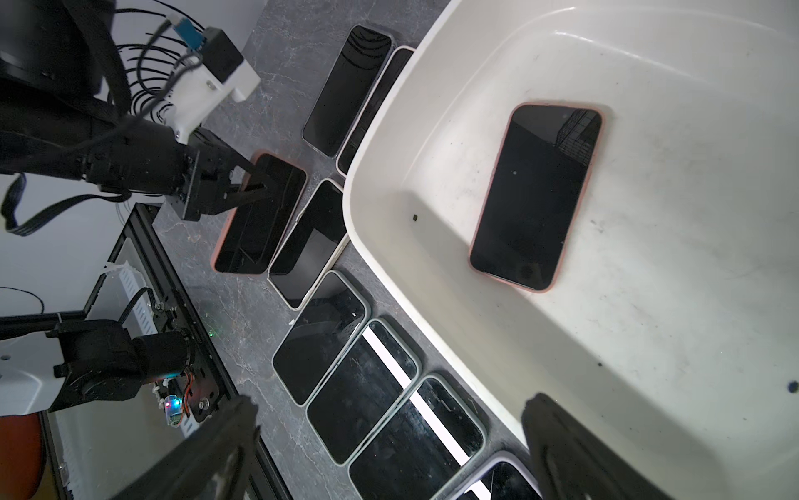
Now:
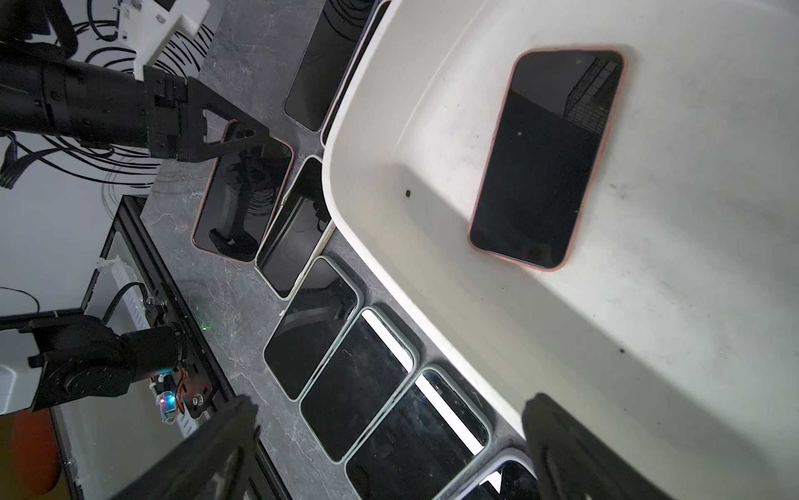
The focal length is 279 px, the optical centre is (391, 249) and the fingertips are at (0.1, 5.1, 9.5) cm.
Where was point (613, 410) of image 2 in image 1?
[593, 417]
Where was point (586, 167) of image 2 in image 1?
[571, 204]
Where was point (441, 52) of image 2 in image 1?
[448, 98]
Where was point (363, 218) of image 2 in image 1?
[375, 238]
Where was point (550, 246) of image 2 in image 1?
[540, 271]
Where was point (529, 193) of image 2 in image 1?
[523, 223]
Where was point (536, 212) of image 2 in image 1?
[528, 240]
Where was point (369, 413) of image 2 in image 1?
[373, 418]
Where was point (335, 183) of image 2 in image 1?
[354, 208]
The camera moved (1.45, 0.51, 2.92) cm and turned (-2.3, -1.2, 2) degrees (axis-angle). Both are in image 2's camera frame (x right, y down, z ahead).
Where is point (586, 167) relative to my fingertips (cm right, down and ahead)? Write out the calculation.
Match in image 1: (571, 204)
Lens distortion: small, but non-square pixels can throw off triangulation
Estimated depth ≈ 19.8 cm
Right of the camera ≈ 13.8 cm
Down from the camera ≈ -5.4 cm
Offset = (right, down, depth) - fingertips = (13.8, -5.4, 19.8) - (0.1, 5.1, 9.5) = (13.7, -10.5, 10.3) cm
Between the fingers? no
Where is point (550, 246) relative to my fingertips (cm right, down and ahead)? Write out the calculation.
Match in image 1: (540, 271)
Lens distortion: small
Without the rotation = (540, 271) rotated by (2.3, 1.2, -2) degrees = (548, 255)
Disparity in y = 255 - 246 = 9 px, too small to triangulate
Estimated depth ≈ 20.6 cm
Right of the camera = (x - centre x) × depth / focal length = (550 - 391) × 20.6 / 279 = 11.7 cm
Down from the camera = (y - centre y) × depth / focal length = (246 - 249) × 20.6 / 279 = -0.2 cm
Offset = (right, down, depth) - fingertips = (11.7, -0.2, 20.6) - (0.1, 5.1, 9.5) = (11.6, -5.3, 11.1) cm
Between the fingers? no
